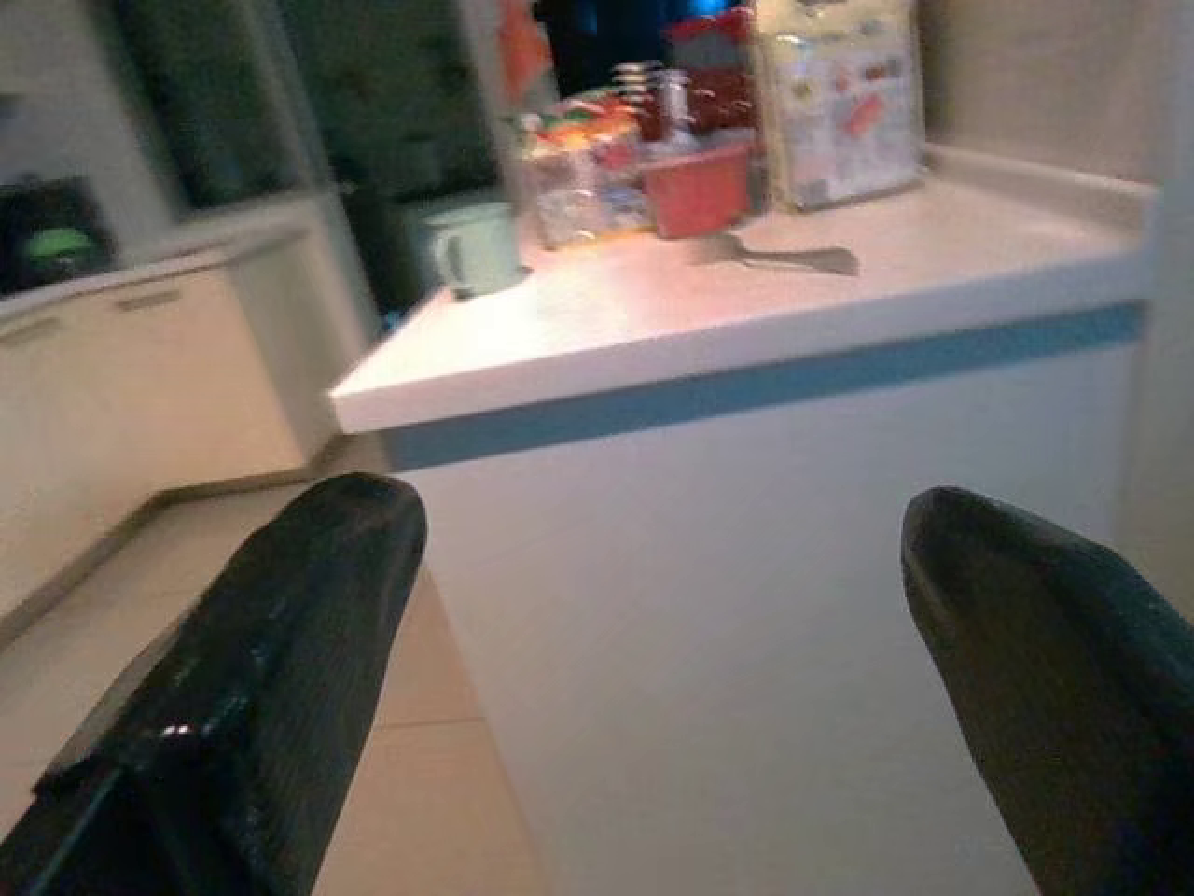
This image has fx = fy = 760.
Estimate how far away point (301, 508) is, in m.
0.08
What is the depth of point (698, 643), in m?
0.65
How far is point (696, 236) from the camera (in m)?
0.80
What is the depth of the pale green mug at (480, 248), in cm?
76.9
